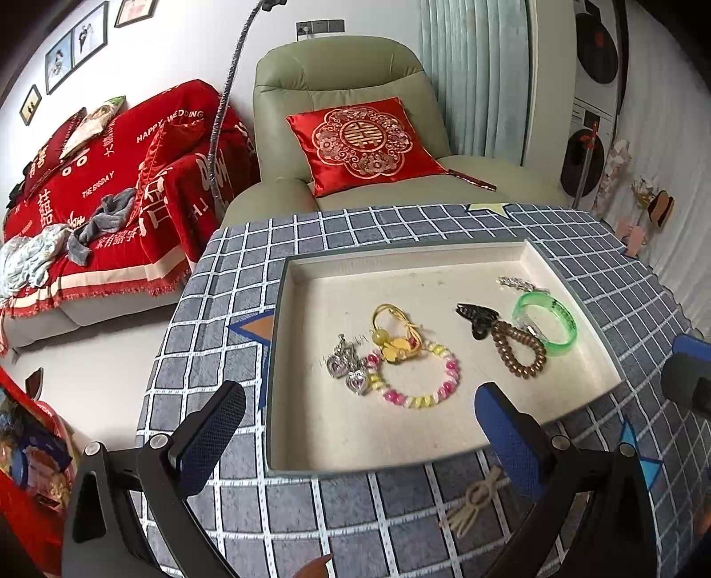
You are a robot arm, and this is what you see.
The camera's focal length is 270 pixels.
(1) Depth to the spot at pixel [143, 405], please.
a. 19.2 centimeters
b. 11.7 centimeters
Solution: a
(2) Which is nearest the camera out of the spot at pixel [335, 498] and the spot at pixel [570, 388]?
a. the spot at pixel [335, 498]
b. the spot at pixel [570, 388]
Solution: a
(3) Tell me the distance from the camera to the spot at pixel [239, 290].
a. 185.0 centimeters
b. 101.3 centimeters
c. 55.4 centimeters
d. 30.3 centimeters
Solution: d
